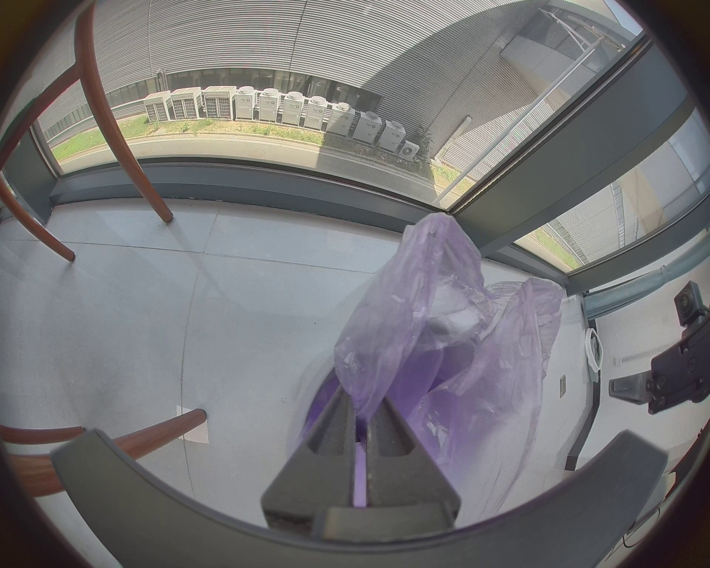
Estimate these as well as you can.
Query: how far the spot at pixel (292, 284) from the spot at pixel (479, 182)
[centimeters] No need to be exact. Don't use digits.
Result: fifty-four centimetres
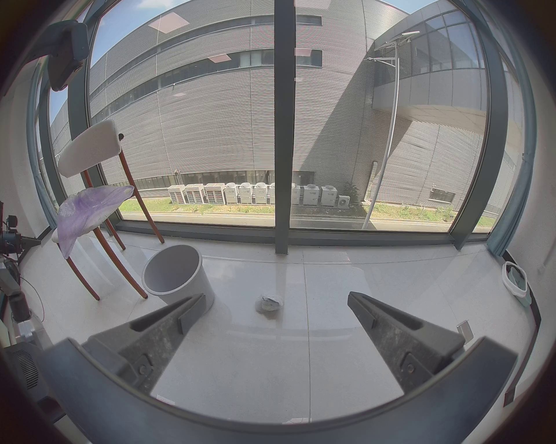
Query: how far the spot at pixel (311, 357) from the spot at pixel (289, 162)
[centimeters] No need to be exact. Don't use digits.
Result: sixty-nine centimetres
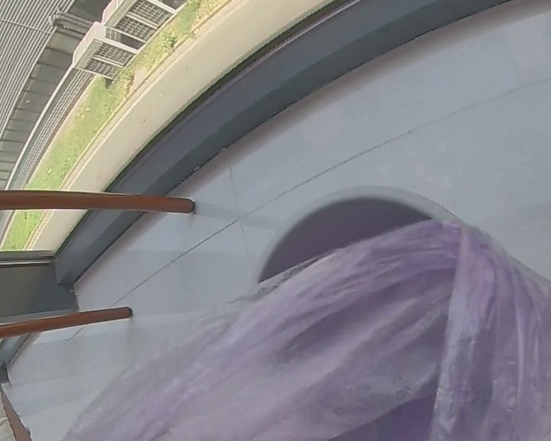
Query: how far the spot at pixel (162, 332) from the spot at pixel (321, 208)
[centimeters] No need to be exact. Don't use digits.
Result: sixty-seven centimetres
